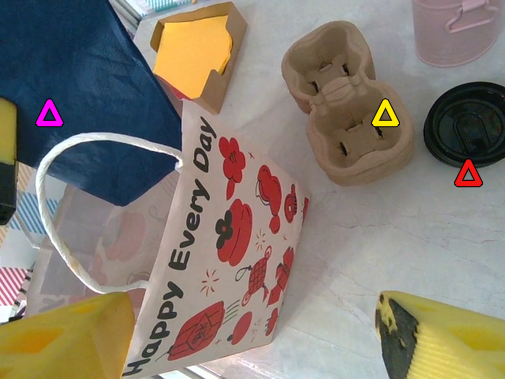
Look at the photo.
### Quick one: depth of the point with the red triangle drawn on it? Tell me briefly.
352 millimeters, roughly.

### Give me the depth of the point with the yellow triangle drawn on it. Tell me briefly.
Depth: 341 millimeters.

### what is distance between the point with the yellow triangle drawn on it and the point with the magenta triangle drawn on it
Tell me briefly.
Roughly 317 millimeters.

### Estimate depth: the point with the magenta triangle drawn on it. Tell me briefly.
Around 204 millimeters.

